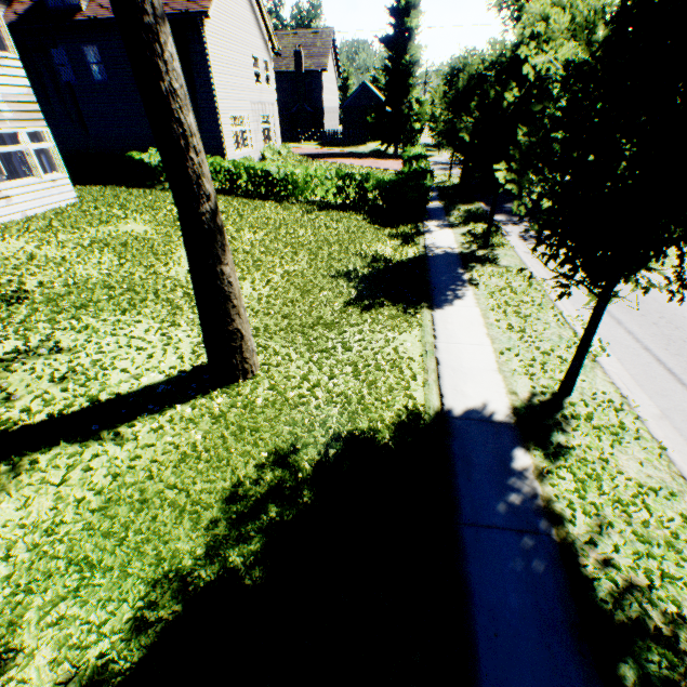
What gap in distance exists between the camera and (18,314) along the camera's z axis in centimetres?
695

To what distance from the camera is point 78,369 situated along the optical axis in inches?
232

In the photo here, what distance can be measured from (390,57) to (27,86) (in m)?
34.0

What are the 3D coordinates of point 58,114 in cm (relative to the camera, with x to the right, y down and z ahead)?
(-1681, -1356, 2045)

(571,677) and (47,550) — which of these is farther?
(47,550)

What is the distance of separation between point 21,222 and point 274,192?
9767 mm

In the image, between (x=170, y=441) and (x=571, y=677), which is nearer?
(x=571, y=677)

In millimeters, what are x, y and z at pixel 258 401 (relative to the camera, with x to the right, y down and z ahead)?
(-1406, 958, 5700)

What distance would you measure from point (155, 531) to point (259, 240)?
389 inches

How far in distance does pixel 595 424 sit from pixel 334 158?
32.5 m

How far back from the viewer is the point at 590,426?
5430 mm

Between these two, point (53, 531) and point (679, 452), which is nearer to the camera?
point (53, 531)

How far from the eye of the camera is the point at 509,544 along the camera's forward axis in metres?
4.00

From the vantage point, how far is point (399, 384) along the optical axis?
250 inches

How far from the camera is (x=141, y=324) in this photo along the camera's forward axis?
7209mm

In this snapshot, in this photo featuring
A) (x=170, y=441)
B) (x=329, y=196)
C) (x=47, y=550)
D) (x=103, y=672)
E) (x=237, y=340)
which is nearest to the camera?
(x=103, y=672)

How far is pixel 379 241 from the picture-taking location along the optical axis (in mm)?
13029

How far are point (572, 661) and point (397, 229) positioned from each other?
13.7 metres

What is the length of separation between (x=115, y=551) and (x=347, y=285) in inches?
297

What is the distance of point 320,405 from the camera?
228 inches

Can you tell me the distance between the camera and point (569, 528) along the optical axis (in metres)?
4.13

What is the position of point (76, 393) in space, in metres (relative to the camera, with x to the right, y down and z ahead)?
(-4.12, 0.76, 5.35)

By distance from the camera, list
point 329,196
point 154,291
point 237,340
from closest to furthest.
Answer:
1. point 237,340
2. point 154,291
3. point 329,196
